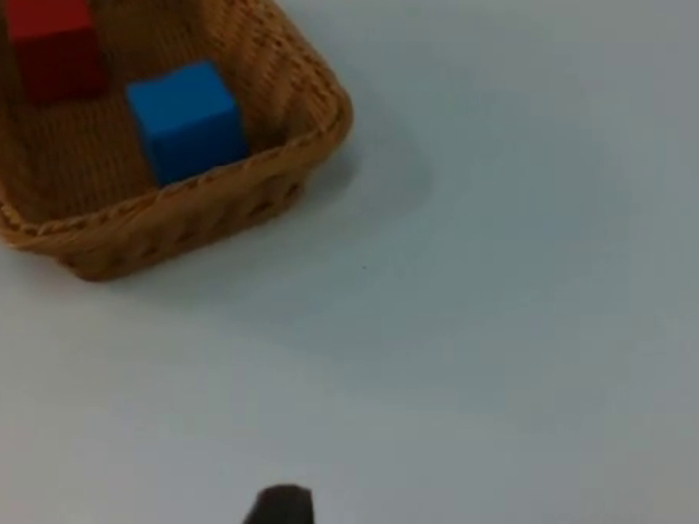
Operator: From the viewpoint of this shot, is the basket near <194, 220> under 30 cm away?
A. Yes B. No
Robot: B.
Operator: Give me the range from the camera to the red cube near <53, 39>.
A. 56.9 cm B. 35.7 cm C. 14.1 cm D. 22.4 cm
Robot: A.
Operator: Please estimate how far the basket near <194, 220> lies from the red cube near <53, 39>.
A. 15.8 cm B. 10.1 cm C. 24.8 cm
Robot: A.
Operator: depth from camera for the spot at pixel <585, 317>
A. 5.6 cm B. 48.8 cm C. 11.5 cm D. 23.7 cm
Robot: B.
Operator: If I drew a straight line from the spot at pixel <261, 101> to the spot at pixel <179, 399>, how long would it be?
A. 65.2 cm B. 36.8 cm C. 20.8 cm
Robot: C.
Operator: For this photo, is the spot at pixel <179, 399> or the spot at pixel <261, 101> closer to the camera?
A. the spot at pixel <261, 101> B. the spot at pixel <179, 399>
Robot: B.
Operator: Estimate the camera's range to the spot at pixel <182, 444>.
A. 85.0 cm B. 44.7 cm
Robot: B.
